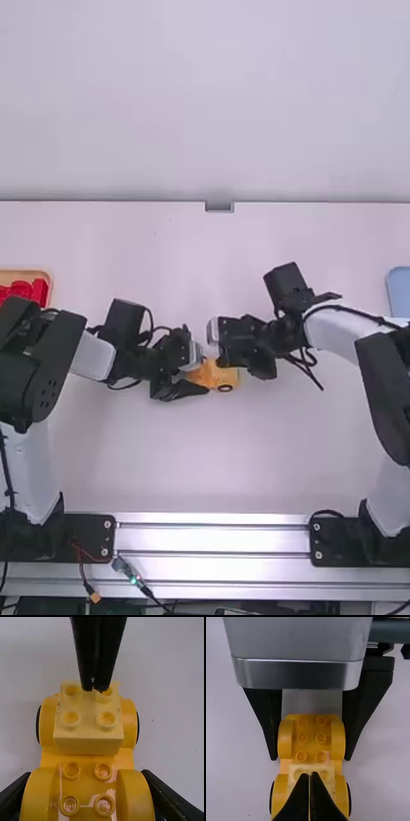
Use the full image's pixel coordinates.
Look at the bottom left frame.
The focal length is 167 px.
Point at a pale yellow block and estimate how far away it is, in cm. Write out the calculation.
Position in the image: (88, 742)
Opposite edges: (55, 717), (121, 719)
Size in pixels = √((121 - 55)² + (719 - 717)²) = 66 px
True size ≈ 3.3 cm
Depth = focal length · true size / size in pixels = 167 · 3.3 / 66 = 8.3 cm
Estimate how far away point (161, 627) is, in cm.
21.3
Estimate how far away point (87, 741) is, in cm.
8.1
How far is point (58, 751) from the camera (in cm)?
9.1
